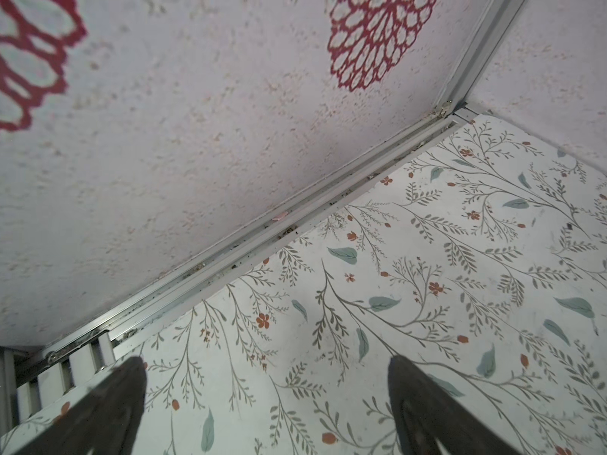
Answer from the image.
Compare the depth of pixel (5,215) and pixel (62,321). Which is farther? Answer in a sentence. When pixel (5,215) and pixel (62,321) are compared by camera distance, the farther is pixel (62,321).
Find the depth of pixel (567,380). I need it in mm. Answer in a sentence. The distance between the camera and pixel (567,380) comes out to 256 mm.
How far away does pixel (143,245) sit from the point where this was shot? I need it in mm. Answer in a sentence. The picture puts pixel (143,245) at a depth of 255 mm.
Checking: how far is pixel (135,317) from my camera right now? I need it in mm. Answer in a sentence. The range from the camera to pixel (135,317) is 255 mm.
